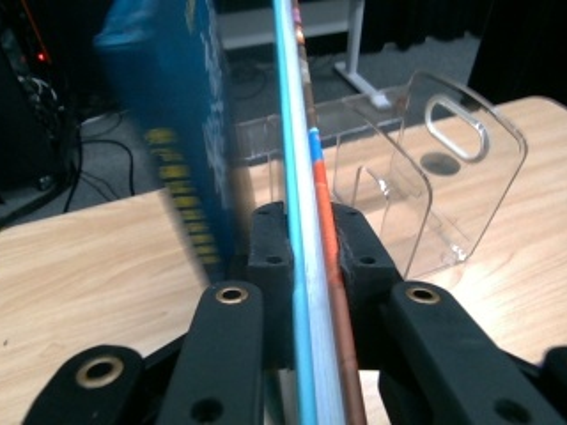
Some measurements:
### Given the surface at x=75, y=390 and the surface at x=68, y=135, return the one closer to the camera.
The surface at x=75, y=390.

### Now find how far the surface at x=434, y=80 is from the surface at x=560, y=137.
0.296 metres.

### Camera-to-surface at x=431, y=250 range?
0.402 metres.

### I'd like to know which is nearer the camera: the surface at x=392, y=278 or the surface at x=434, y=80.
The surface at x=392, y=278.

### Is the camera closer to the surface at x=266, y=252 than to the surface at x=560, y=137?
Yes.

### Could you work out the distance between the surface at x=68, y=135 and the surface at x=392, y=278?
1.734 metres.

